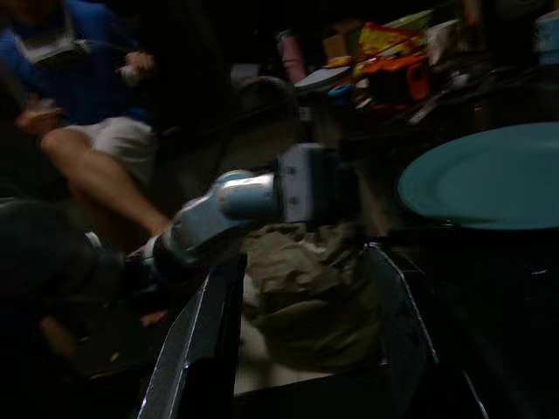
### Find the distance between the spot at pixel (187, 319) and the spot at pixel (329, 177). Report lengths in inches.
8.5

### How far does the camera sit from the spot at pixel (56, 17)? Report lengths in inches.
41.5

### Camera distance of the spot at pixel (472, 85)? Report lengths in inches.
29.1

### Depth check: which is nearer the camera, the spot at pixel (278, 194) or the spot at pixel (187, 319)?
spot at pixel (187, 319)

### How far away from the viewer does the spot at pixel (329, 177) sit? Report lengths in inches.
11.1

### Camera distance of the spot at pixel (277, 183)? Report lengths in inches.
11.9

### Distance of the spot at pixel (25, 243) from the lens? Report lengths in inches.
11.1

